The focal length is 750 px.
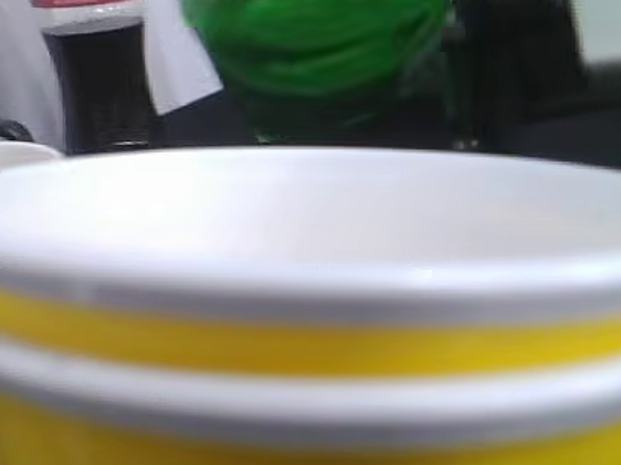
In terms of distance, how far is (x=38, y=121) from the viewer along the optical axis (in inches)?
18.83

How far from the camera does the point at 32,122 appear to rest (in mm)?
474

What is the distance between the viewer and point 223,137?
51.4 centimetres

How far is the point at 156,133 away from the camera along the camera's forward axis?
0.426 metres

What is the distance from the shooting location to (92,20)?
0.387 metres

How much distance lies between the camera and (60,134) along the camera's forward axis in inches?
19.37

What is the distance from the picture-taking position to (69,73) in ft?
1.299

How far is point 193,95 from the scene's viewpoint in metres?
0.599
